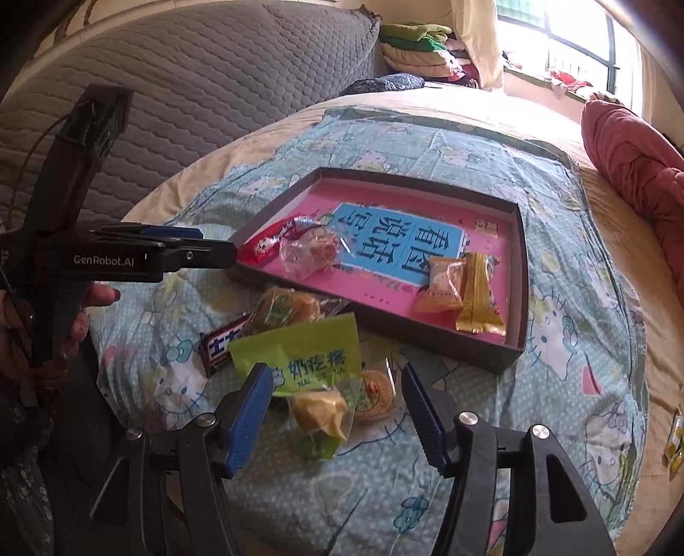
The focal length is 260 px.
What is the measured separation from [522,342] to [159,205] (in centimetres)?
62.4

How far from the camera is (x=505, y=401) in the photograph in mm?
155

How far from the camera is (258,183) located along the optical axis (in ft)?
1.346

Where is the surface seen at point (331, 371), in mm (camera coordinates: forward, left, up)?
(162, 5, -46)

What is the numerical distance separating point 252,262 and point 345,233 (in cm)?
11.2

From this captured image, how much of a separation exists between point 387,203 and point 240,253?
0.198 m

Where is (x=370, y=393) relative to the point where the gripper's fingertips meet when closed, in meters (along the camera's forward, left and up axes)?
(0.034, -0.020, -0.025)

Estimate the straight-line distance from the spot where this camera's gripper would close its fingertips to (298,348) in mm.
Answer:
37

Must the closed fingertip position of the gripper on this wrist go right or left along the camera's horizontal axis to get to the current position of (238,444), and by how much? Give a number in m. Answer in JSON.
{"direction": "left", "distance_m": 0.034}

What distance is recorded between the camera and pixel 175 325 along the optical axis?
9.13 inches

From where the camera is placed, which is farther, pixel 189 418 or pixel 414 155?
pixel 414 155

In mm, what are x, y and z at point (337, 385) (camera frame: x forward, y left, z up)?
(159, 1, -54)

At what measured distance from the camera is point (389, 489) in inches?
5.25

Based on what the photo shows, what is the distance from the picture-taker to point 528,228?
0.908 ft

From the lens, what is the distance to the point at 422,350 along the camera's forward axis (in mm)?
196

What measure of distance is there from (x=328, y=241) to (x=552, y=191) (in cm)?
43.7

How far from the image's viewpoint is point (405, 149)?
1.465 feet

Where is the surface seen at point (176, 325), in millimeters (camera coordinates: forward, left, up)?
(231, 166, -27)

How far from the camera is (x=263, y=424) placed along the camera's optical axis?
173mm

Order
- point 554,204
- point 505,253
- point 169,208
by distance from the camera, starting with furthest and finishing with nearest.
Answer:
1. point 169,208
2. point 554,204
3. point 505,253

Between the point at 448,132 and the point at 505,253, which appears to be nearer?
the point at 505,253

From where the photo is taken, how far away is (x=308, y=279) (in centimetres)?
25.6

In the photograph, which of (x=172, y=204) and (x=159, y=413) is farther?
(x=172, y=204)

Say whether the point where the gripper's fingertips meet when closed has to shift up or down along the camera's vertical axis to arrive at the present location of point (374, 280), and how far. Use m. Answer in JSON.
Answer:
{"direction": "up", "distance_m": 0.054}

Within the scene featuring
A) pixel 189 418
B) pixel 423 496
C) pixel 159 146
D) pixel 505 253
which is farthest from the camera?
pixel 159 146

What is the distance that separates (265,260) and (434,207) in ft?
0.734

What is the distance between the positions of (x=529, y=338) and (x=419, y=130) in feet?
1.785
